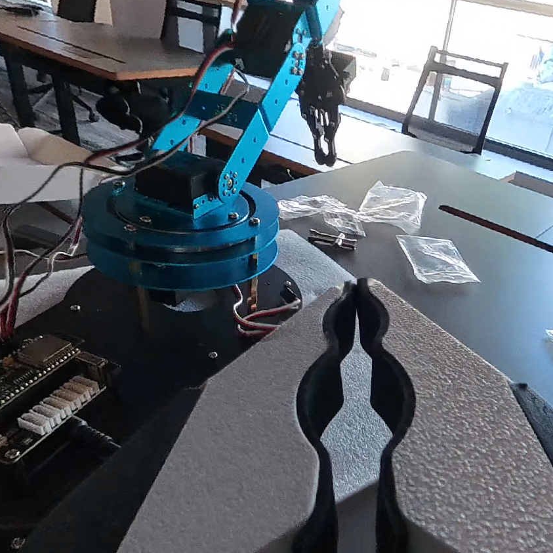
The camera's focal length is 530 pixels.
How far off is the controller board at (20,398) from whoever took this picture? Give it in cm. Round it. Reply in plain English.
26 centimetres or so.
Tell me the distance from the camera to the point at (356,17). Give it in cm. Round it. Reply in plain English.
Somewhere near 416 centimetres.
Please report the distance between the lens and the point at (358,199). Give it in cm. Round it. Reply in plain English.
The point at (358,199) sits about 61 centimetres away.
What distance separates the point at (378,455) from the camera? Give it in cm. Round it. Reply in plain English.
Roughly 27 centimetres from the viewpoint.
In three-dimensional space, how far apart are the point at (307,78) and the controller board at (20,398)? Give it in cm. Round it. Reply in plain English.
About 35 centimetres, straight-line.
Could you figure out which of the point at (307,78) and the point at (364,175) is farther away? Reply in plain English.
The point at (364,175) is deeper.
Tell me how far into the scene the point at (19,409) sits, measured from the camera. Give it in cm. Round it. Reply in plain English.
It's 26 centimetres away.
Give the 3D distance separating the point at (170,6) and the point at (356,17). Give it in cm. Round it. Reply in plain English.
About 153 centimetres apart.
